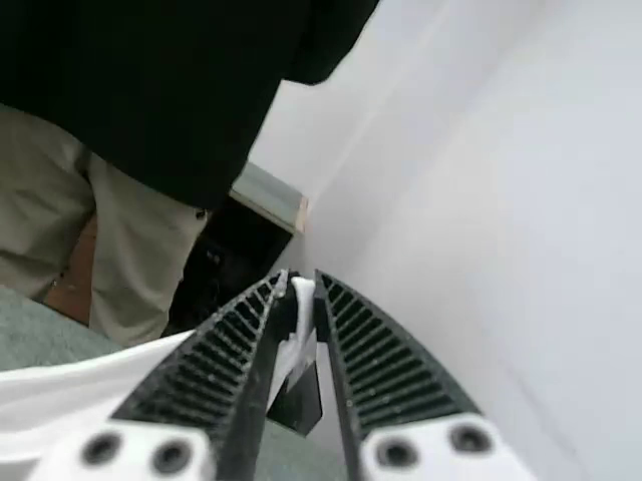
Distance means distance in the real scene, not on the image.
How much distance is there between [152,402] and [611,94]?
1.013 metres

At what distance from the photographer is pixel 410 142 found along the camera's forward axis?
5.076 ft

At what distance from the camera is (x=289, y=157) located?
1.933m

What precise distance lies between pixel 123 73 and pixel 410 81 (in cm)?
141.7

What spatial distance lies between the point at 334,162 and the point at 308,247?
378mm

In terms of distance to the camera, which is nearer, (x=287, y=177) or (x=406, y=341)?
(x=406, y=341)

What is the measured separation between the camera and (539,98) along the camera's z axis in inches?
41.10

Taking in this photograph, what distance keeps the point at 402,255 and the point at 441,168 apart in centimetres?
27.0

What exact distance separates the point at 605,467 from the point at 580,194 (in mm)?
455

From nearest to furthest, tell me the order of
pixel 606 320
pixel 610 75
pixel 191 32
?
pixel 191 32 → pixel 606 320 → pixel 610 75

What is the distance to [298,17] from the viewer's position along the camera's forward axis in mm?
589

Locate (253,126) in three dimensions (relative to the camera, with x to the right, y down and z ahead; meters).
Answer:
(-0.088, -0.156, 0.664)

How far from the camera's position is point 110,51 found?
581 millimetres

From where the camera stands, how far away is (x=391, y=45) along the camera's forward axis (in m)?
1.805

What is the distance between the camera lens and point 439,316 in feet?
3.375

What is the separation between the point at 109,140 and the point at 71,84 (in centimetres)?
8.5

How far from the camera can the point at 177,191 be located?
0.685m

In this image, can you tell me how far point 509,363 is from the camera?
0.788 m

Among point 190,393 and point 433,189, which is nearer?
point 190,393

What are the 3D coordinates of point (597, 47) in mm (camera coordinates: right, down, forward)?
(589, -386, 944)

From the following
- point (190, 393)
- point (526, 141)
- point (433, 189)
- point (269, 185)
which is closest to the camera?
point (190, 393)

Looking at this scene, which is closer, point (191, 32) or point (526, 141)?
point (191, 32)

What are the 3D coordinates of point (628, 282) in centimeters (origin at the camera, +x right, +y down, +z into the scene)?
(45.5, 7.0, 66.0)
